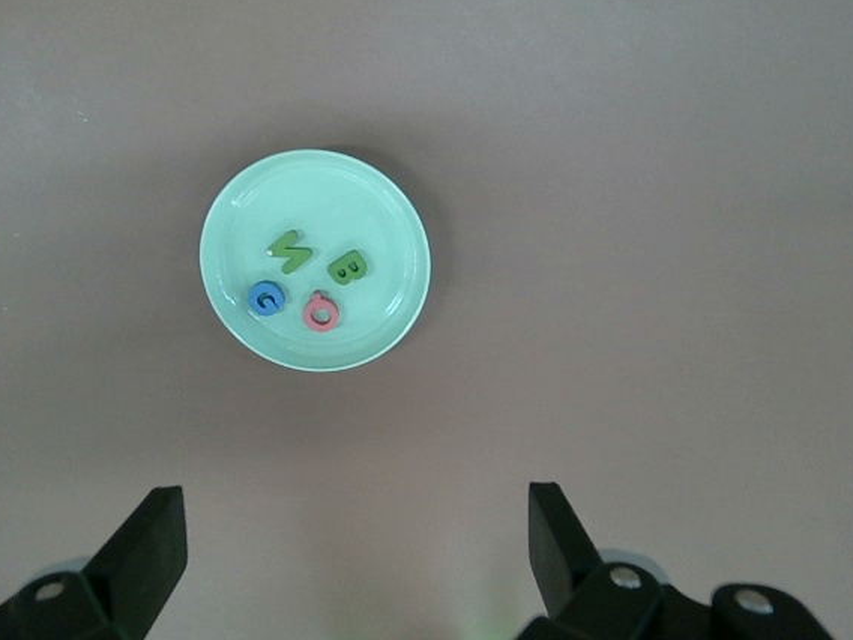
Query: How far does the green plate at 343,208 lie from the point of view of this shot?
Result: Depth: 19.8in.
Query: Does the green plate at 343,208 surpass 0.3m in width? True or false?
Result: false
